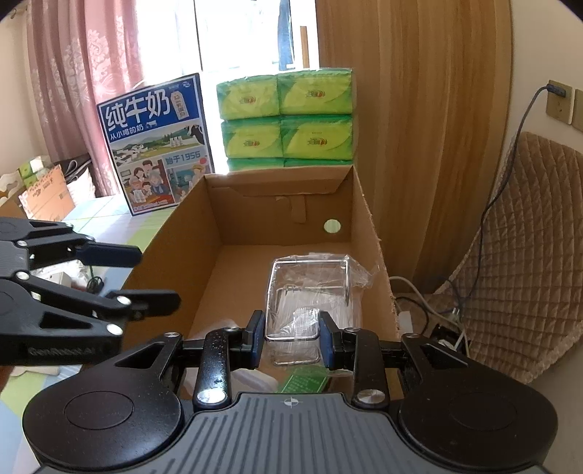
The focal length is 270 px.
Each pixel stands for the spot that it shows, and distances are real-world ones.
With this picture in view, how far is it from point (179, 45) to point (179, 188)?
4.244ft

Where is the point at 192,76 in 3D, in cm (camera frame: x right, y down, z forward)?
(-18.4, -32.9, 41.2)

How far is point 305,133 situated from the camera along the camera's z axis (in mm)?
462

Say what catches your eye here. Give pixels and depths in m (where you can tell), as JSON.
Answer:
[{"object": "plastic-wrapped wire rack", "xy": [313, 288]}, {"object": "blue milk carton case", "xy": [157, 146], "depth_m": 0.481}]

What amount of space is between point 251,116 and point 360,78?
243 millimetres

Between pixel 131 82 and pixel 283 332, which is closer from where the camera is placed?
pixel 283 332

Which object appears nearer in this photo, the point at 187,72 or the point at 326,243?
the point at 326,243

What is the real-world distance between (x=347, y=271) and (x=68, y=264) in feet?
1.572

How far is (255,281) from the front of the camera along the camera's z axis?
14.85 inches

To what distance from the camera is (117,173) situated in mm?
494

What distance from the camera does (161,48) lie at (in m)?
1.105

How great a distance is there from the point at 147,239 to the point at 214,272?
201mm

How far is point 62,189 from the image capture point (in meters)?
1.071

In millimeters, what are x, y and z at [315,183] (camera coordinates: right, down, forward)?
(33, -91, 354)

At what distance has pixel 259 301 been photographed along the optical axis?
1.145 ft

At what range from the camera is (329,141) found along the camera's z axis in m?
0.457

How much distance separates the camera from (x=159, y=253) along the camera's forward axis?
26.2 cm

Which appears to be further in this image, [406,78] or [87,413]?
[406,78]
